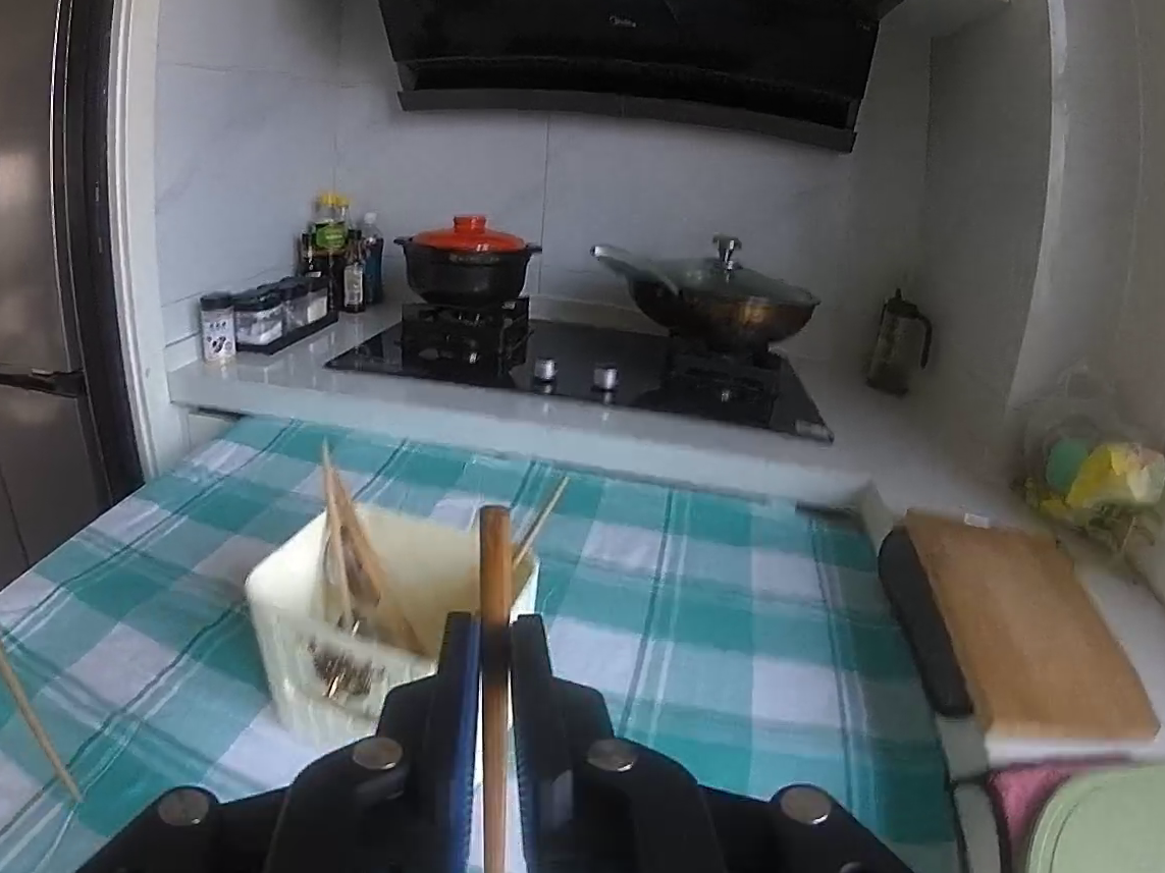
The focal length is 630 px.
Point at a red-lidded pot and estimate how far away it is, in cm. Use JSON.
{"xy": [470, 263], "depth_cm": 96.4}
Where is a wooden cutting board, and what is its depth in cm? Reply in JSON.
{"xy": [1013, 631], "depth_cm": 37.9}
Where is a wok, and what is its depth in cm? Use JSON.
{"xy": [719, 304], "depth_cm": 82.3}
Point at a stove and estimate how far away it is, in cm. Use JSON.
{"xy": [492, 345], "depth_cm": 100.6}
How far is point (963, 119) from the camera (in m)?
0.730
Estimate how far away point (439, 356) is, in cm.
100.4
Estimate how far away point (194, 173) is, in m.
0.860
